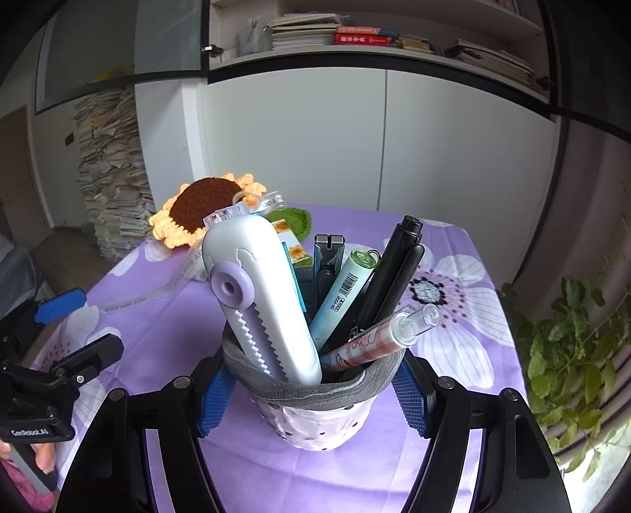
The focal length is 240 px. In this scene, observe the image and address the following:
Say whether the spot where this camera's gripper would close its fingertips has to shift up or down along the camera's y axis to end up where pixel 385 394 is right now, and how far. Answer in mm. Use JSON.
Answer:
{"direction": "down", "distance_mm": 64}

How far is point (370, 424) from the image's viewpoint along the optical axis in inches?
6.06

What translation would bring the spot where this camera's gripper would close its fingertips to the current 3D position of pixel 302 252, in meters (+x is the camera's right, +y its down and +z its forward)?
(-0.014, -0.057, 0.151)

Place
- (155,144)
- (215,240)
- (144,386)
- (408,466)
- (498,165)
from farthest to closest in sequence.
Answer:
(155,144) > (498,165) > (144,386) > (408,466) > (215,240)

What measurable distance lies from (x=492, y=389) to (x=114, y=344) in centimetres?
29.7

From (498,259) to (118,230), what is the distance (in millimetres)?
1740

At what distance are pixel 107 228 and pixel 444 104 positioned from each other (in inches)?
65.22

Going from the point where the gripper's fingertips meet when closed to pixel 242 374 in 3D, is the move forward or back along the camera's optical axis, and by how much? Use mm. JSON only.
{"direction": "back", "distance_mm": 49}

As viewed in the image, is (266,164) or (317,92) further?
(266,164)

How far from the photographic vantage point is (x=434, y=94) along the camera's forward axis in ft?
1.359

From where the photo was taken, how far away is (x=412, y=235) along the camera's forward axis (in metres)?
0.076

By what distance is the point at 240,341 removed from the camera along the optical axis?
0.267 ft

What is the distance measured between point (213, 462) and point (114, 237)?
1480 millimetres

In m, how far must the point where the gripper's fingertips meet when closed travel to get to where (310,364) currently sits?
0.046

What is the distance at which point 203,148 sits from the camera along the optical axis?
62.7cm

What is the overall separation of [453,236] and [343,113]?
1.278 feet

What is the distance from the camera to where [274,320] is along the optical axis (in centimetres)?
7.3

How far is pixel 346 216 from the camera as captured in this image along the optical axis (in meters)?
0.422

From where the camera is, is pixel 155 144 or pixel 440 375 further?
pixel 155 144

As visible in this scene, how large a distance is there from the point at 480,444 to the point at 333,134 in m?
0.646

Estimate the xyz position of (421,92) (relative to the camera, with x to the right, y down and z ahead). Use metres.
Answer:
(0.257, -0.422, 0.421)

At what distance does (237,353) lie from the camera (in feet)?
0.280

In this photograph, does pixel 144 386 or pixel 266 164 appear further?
pixel 266 164

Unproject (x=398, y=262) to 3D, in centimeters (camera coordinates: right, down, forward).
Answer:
(2.9, -0.3, 8.0)

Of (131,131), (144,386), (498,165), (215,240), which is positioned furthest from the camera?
(131,131)

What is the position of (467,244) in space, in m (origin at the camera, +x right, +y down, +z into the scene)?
(0.260, -0.044, 0.352)

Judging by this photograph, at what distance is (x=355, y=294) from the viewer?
0.092 m
